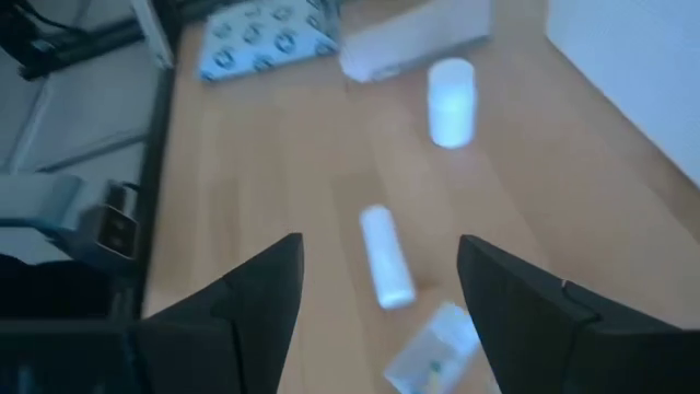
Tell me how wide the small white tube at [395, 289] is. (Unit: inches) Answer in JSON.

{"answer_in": 1.0}

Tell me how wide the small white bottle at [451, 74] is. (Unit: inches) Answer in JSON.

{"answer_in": 1.5}

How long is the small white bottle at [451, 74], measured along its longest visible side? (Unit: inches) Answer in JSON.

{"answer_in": 3.0}

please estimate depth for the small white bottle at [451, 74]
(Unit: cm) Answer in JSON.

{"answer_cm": 27.8}

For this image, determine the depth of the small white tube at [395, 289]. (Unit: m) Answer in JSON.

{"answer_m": 0.247}

